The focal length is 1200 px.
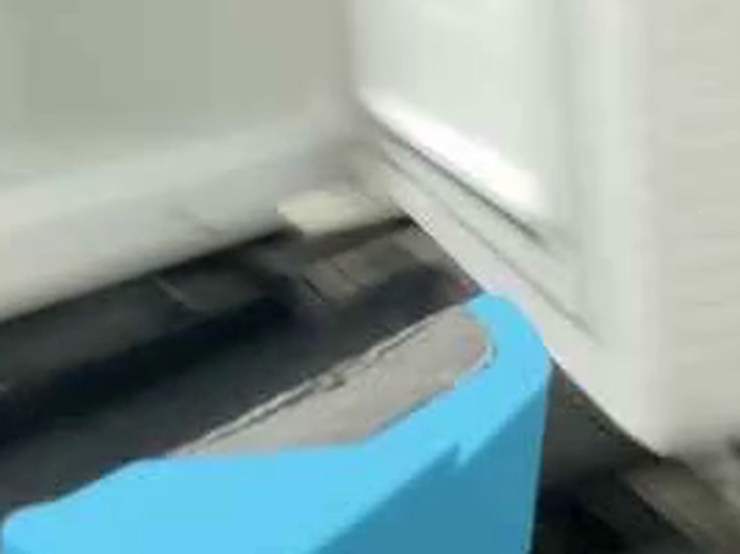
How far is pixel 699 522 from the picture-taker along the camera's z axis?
1.186 ft

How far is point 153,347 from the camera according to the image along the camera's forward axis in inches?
17.39

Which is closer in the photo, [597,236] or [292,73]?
[597,236]

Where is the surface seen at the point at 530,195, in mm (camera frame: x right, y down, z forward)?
(41, -21, 305)

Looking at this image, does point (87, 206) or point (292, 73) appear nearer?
point (87, 206)

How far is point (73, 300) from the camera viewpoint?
483 mm

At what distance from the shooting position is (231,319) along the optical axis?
18.68 inches

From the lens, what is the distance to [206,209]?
0.510 meters

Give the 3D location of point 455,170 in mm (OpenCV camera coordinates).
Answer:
(27, -34, 384)

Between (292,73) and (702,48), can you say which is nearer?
(702,48)

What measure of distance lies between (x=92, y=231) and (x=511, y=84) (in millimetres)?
200

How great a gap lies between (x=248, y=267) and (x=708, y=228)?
280 millimetres

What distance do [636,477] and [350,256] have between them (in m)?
0.186

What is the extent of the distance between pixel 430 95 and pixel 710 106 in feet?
0.675

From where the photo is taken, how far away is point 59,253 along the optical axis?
456 mm

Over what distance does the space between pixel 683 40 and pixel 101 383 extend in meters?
0.260

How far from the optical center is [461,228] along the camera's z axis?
0.414 m

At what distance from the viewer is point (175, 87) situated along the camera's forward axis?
2.070ft

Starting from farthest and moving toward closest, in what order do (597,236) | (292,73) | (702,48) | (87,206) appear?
(292,73) → (87,206) → (597,236) → (702,48)

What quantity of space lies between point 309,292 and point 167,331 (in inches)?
4.17

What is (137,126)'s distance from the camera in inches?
25.27

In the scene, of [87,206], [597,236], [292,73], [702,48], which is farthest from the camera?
[292,73]

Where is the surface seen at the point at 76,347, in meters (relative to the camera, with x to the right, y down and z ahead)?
(-0.104, 0.025, 0.427)
